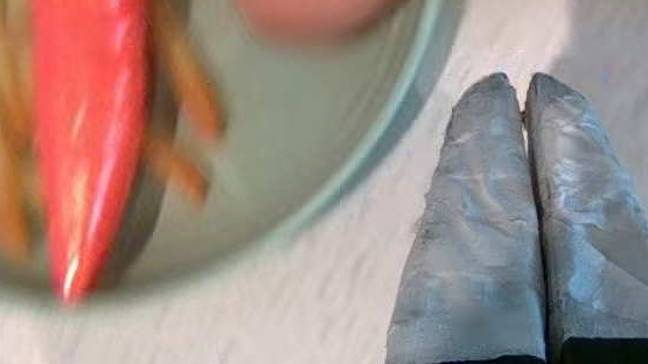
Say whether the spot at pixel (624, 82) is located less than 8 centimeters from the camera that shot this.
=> nope
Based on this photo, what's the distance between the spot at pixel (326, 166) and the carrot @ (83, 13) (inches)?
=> 3.1 inches
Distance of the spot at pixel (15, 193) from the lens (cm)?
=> 25.2 centimeters
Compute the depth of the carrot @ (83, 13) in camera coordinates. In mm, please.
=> 222 millimeters
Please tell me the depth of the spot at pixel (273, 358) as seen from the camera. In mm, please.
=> 221 millimeters
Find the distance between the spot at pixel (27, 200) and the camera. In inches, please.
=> 9.9 inches
